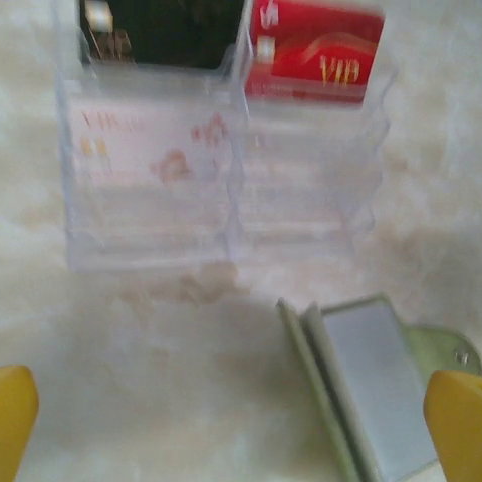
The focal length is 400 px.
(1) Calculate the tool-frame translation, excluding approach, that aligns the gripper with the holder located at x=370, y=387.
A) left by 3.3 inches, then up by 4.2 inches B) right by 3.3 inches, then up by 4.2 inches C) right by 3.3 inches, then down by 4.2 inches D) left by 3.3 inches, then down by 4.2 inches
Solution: C
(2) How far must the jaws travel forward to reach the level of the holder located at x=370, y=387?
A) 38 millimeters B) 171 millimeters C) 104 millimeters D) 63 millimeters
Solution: C
